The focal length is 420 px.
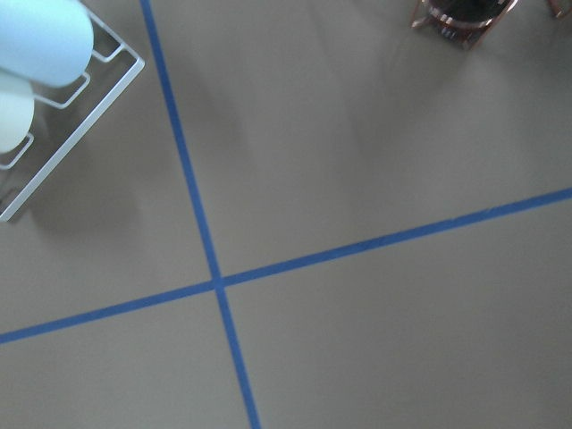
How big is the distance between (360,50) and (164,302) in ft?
1.02

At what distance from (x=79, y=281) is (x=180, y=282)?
106mm

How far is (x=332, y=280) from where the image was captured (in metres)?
0.39

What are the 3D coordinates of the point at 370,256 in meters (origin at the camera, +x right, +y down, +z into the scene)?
(0.079, 0.038, 0.391)

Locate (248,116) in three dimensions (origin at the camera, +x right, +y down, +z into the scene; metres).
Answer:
(-0.037, -0.098, 0.407)

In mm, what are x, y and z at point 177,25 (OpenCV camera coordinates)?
(-110, -193, 419)

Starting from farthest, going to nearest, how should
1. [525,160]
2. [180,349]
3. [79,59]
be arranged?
[180,349] > [525,160] > [79,59]

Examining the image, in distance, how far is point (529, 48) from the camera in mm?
381

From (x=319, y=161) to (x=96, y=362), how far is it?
29.9 centimetres

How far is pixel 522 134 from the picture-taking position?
379 millimetres

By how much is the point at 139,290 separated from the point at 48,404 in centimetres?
15.2

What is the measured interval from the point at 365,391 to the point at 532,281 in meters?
0.18

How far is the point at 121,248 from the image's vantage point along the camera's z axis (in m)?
0.42

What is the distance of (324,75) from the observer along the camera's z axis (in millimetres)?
400

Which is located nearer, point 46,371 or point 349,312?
point 349,312

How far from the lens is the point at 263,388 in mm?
398

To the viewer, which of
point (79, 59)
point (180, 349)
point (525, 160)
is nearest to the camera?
point (79, 59)

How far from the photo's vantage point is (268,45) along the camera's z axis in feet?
1.34

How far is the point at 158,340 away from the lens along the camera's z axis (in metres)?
0.41

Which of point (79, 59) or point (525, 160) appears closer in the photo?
point (79, 59)

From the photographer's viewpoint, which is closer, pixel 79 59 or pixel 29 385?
pixel 79 59

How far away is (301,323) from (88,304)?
215 mm

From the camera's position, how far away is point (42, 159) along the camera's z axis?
1.404 feet
